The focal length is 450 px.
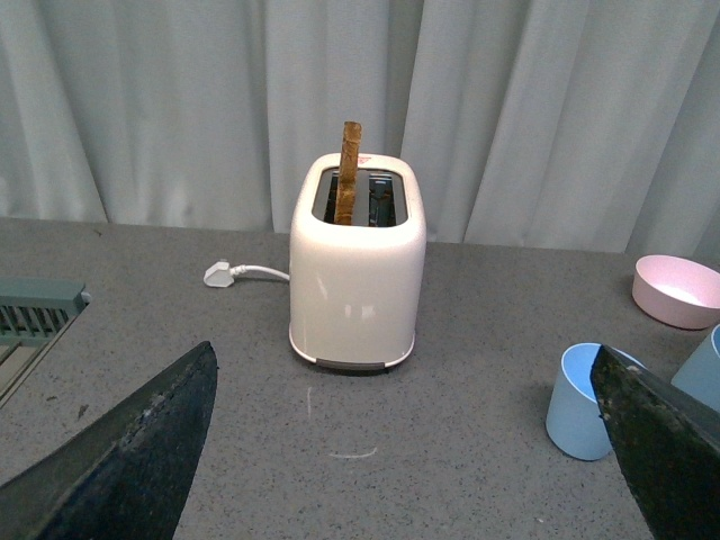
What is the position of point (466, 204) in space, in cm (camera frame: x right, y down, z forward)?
(16.5, -11.2, 69.4)

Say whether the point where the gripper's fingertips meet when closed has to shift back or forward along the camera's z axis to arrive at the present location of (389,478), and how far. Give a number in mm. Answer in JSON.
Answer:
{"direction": "forward", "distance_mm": 275}

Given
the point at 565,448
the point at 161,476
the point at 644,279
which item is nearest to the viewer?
the point at 161,476

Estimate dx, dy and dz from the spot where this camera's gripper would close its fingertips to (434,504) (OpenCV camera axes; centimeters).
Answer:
(5.0, 16.6, 25.9)

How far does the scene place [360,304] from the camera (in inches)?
16.39

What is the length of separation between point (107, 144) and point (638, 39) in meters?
0.733

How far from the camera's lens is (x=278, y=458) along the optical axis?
0.386m

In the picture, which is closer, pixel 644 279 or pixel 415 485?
pixel 415 485

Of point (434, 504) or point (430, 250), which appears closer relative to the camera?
point (434, 504)

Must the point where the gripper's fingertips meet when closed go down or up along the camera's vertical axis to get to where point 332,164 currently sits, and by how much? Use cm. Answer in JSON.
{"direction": "up", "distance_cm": 14.5}

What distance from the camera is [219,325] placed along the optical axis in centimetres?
52.6

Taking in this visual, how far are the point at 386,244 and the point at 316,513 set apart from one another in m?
0.224

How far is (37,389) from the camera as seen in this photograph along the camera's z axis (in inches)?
17.03

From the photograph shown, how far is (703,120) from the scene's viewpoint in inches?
24.26

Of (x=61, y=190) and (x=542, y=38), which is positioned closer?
(x=542, y=38)

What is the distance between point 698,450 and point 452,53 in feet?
1.944

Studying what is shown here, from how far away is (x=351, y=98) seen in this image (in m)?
0.603

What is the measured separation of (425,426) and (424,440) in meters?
0.015

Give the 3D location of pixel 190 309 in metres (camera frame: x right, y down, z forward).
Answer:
(-0.207, 0.041, 0.548)

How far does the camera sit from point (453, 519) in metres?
0.351

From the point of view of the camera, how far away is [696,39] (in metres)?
0.551

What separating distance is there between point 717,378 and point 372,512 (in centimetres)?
33.4

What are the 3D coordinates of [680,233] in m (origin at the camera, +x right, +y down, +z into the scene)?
(0.507, -0.068, 0.704)

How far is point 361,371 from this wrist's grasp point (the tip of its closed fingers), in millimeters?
384

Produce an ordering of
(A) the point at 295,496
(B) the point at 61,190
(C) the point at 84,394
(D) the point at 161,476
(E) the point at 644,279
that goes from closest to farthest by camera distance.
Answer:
(D) the point at 161,476, (A) the point at 295,496, (C) the point at 84,394, (E) the point at 644,279, (B) the point at 61,190

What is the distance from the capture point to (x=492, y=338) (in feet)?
1.756

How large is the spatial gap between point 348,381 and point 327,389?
0.023m
